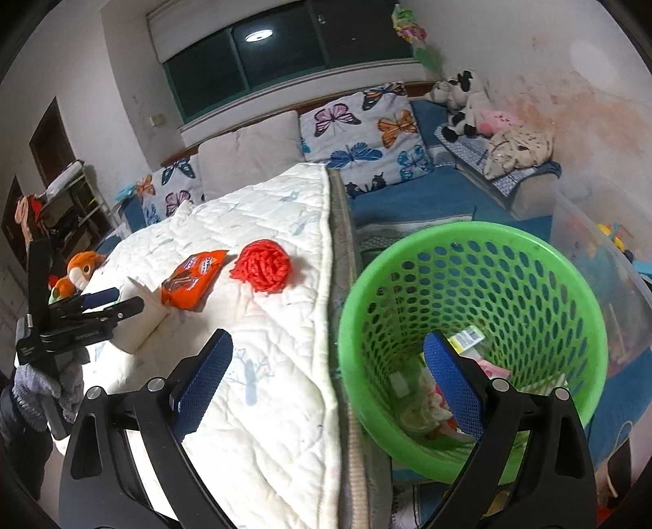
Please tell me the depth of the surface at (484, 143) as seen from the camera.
780mm.

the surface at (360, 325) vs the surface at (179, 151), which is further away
The surface at (179, 151).

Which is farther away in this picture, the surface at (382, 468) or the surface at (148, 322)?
The surface at (148, 322).

